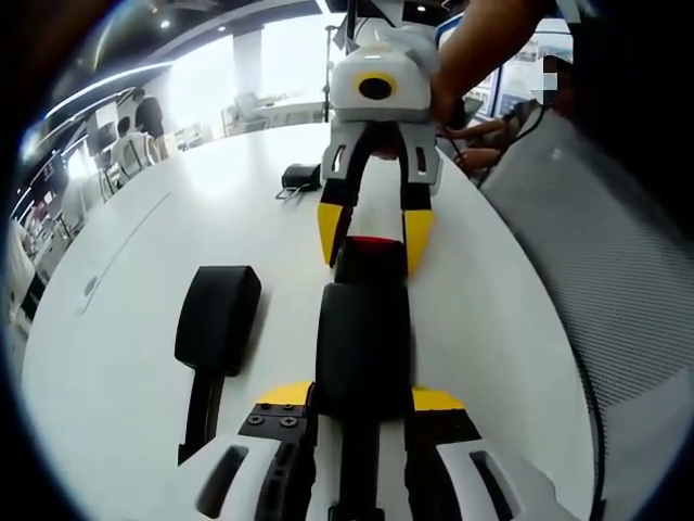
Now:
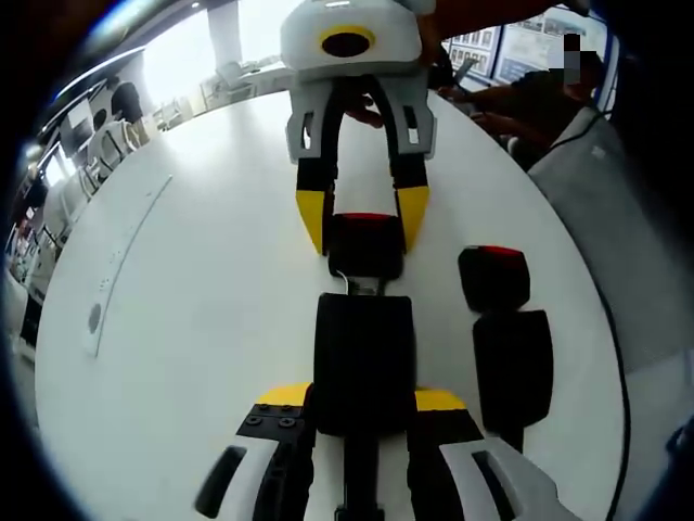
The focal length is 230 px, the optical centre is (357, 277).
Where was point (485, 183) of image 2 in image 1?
hidden
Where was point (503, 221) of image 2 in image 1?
hidden
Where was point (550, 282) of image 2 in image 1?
[457, 290]
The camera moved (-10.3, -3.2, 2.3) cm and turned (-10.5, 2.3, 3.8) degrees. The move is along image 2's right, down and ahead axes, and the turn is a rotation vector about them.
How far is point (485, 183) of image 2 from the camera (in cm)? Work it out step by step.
Same point in image 1: hidden, so can't triangulate
Depth by eye ≈ 22.3 cm
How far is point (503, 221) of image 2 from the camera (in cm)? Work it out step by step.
Same point in image 1: hidden, so can't triangulate
Depth by eye ≈ 19.2 cm
